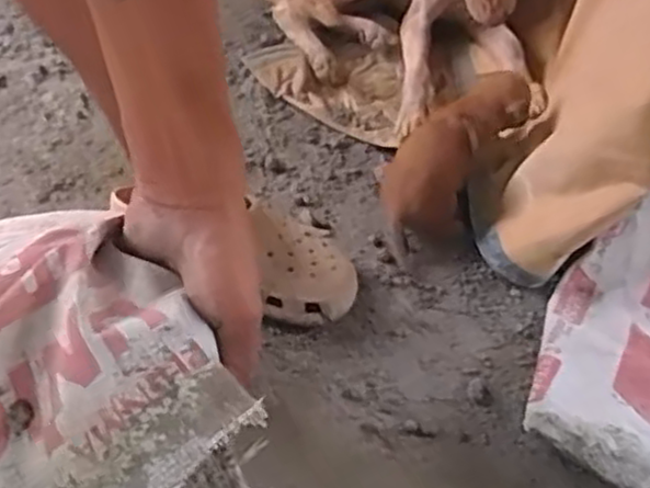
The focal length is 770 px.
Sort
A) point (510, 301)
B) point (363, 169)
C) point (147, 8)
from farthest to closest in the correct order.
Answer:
point (363, 169), point (510, 301), point (147, 8)

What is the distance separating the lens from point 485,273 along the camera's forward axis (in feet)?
2.788

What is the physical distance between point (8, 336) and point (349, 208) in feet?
1.871

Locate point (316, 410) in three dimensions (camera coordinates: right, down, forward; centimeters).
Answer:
(-0.9, 15.5, 70.7)

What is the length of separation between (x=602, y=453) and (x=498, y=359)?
172mm

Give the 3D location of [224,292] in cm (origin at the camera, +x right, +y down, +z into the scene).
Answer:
(-5.4, 2.7, 41.4)

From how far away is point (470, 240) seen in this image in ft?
2.896

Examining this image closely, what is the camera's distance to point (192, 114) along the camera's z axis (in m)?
0.391

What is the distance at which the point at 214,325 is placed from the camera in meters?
0.416

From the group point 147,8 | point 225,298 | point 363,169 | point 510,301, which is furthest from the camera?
point 363,169

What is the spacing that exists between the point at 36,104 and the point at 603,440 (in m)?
0.775

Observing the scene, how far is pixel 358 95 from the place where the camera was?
1.070 m

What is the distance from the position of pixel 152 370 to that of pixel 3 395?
3.07 inches

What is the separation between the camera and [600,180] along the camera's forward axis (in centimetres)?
77.0

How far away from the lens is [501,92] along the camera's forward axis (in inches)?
34.80

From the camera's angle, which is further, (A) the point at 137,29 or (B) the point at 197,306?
(B) the point at 197,306

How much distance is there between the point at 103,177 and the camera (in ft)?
3.042

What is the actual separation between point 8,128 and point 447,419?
63.6cm

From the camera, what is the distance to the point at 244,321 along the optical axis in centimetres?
41.4

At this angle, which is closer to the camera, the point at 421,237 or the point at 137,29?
the point at 137,29

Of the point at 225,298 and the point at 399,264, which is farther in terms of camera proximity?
the point at 399,264

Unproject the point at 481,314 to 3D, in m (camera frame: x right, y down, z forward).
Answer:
(0.164, 0.075, 0.814)

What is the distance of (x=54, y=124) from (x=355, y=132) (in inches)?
14.89
